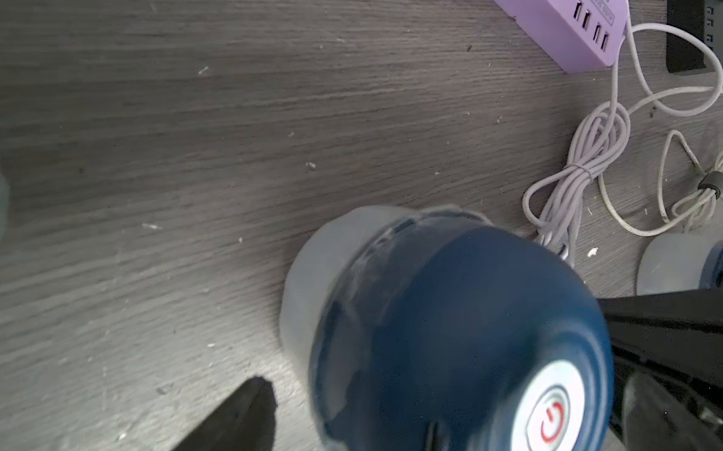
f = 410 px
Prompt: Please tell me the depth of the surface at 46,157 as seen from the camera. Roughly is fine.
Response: 6 in

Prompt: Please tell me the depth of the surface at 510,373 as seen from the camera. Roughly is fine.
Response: 4 in

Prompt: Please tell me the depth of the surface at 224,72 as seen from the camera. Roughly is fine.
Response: 7 in

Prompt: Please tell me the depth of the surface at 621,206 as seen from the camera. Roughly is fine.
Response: 12 in

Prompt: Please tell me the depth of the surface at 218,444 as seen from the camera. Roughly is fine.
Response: 3 in

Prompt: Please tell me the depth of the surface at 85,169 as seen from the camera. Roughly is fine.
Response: 6 in

